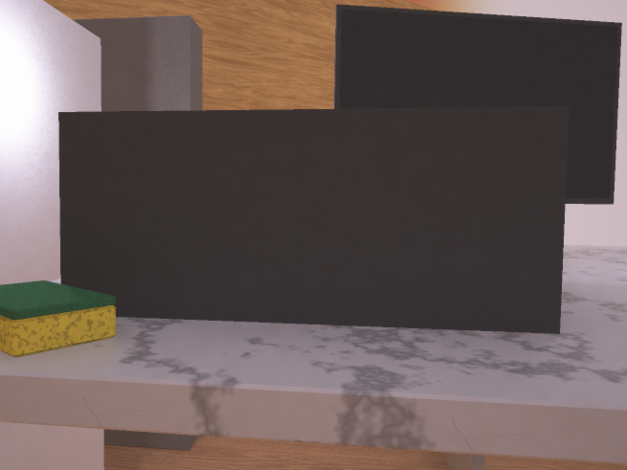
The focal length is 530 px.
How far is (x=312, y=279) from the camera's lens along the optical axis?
424 millimetres

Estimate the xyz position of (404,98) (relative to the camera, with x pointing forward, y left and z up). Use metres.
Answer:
(1.028, -0.173, 0.261)

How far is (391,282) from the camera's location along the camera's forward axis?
42.1cm

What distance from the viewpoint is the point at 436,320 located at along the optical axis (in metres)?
0.421

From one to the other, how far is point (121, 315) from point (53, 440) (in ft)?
3.203

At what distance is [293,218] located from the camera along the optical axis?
1.385ft

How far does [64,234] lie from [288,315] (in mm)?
200

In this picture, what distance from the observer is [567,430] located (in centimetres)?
27.2

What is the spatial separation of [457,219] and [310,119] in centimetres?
13.7

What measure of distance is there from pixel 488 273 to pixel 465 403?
16.3 centimetres

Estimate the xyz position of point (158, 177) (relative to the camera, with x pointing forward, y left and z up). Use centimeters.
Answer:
(42.6, 12.6, 4.7)

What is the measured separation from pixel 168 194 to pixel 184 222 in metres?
0.026

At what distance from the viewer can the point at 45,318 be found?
0.327 metres

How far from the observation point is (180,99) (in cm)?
183.7

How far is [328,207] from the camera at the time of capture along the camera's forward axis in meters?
0.420

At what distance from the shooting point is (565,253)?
3.685 feet

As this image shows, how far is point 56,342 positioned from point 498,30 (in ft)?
3.310

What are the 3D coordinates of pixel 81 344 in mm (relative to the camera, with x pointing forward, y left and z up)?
(350, 156, -74)
